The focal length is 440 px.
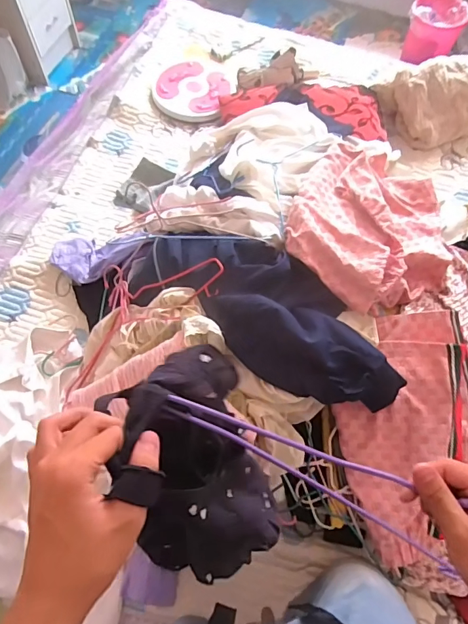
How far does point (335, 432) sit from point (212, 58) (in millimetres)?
1254

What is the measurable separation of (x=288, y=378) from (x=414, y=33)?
1973mm

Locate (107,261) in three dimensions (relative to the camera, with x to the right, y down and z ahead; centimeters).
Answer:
(-28.5, -11.3, 100.2)

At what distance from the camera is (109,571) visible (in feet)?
0.907

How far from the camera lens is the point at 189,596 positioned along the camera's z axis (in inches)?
31.16

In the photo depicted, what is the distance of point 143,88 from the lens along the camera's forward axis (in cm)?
135.6

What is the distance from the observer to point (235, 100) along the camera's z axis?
1278mm

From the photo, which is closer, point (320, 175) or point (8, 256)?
point (320, 175)

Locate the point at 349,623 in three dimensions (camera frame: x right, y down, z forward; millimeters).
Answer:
(137, 372, 529)

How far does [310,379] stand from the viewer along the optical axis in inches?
27.72

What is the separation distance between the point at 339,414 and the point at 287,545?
28.0cm

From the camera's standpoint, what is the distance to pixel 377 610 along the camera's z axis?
58.5 cm

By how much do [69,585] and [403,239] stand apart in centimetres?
86.8

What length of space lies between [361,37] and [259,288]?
2102 millimetres

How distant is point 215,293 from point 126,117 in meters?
0.817

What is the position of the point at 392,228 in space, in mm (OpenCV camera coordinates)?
(330, -174, 924)

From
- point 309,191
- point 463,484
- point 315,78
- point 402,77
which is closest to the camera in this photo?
point 463,484

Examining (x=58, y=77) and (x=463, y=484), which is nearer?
(x=463, y=484)

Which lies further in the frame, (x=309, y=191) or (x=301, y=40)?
(x=301, y=40)

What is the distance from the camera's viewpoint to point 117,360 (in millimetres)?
878

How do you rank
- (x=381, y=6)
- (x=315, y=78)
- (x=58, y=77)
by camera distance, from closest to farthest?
(x=315, y=78), (x=58, y=77), (x=381, y=6)

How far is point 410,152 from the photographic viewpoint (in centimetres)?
131.7

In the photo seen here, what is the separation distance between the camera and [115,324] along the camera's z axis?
2.982 ft
